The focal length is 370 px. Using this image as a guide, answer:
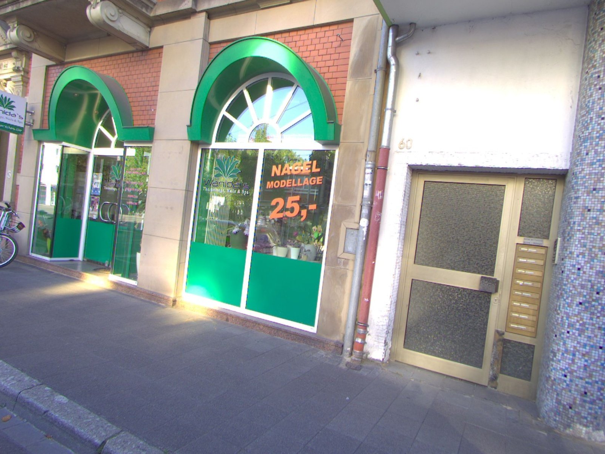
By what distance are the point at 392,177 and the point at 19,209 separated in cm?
775

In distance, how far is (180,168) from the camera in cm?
566

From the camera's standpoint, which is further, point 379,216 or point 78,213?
point 78,213

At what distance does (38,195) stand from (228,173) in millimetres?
4880

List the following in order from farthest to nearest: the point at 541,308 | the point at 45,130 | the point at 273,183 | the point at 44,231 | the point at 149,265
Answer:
the point at 44,231
the point at 45,130
the point at 149,265
the point at 273,183
the point at 541,308

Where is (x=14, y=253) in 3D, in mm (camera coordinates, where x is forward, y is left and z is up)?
(7738, 5932, -534)

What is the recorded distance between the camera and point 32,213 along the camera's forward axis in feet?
25.2

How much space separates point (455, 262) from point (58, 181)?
7222 millimetres

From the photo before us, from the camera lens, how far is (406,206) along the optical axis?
429 centimetres

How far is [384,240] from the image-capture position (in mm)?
4295

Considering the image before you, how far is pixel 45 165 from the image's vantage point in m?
7.56

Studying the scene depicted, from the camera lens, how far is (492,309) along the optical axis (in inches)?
154

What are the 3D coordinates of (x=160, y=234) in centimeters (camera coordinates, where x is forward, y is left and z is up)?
(576, 218, -12)

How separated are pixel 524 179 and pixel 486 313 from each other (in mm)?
1415

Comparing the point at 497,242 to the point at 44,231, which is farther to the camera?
the point at 44,231

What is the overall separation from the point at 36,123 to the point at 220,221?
4.76 metres

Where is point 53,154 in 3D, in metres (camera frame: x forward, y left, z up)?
(7.86, 5.17, 1.44)

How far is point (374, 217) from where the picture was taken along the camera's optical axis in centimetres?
418

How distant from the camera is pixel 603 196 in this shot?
3.03 metres

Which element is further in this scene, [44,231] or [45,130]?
[44,231]

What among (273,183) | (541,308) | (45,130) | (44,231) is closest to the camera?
(541,308)

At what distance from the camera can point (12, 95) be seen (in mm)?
8552

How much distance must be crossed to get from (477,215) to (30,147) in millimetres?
8514
